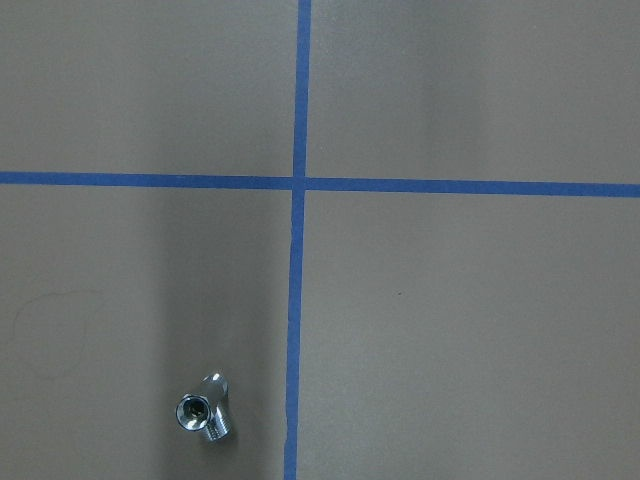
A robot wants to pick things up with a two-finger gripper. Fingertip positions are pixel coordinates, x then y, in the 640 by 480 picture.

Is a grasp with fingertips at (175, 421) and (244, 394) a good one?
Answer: Yes

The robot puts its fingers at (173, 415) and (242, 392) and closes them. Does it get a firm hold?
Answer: Yes

